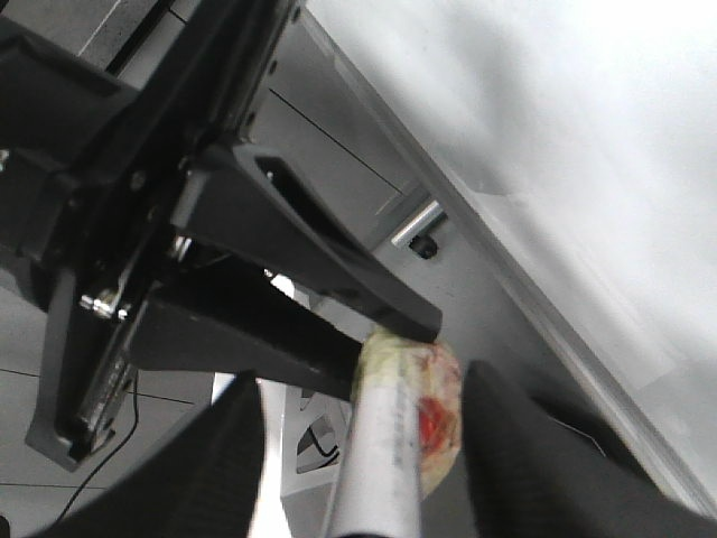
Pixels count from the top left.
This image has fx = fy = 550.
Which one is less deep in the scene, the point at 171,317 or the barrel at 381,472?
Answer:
That would be the barrel at 381,472.
